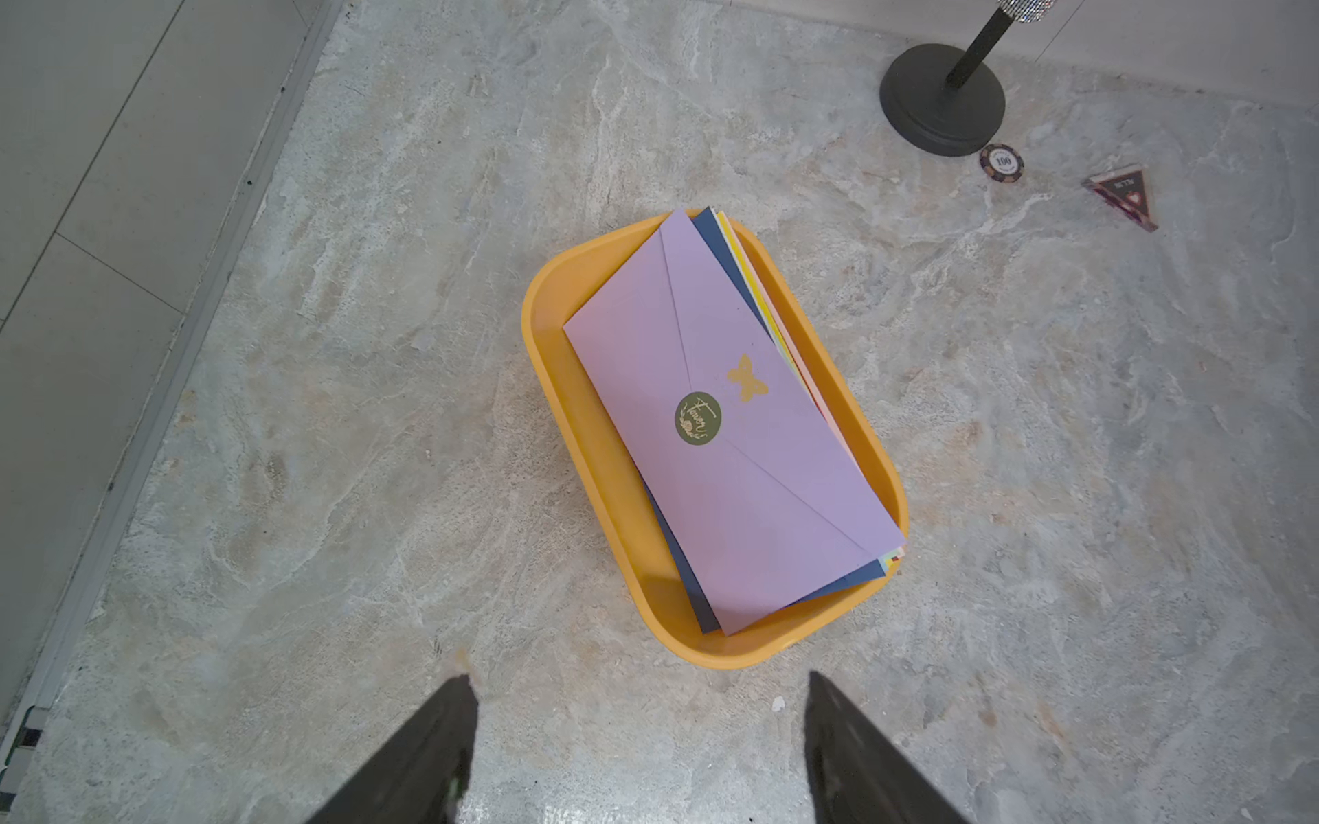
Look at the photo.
how far the poker chip seen at 1000,161 from the lilac envelope seen at 776,516 40.4 centimetres
Distance of the poker chip seen at 1000,161 from the lens? 41.5 centimetres
Verify: width of the lilac envelope seen at 776,516 > 20 centimetres? Write 1 for yes and 0 for no. 0
How long is the lilac envelope seen at 776,516 from one end to the other? 21.1 centimetres
